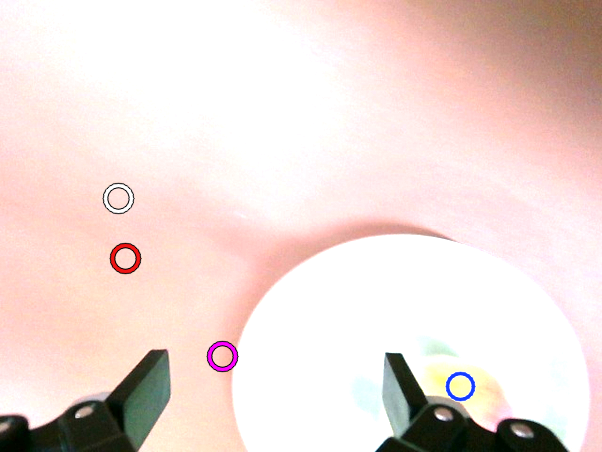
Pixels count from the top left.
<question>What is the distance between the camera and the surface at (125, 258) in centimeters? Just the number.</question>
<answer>27.6</answer>
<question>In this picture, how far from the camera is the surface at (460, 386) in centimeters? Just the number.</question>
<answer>21.7</answer>
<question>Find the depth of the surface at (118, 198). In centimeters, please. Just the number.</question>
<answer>26.9</answer>
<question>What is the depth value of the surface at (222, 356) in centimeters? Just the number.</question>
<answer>28.1</answer>
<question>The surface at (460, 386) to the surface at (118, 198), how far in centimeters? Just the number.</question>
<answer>26.4</answer>
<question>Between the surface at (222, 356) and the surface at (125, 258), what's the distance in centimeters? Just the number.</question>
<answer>10.5</answer>
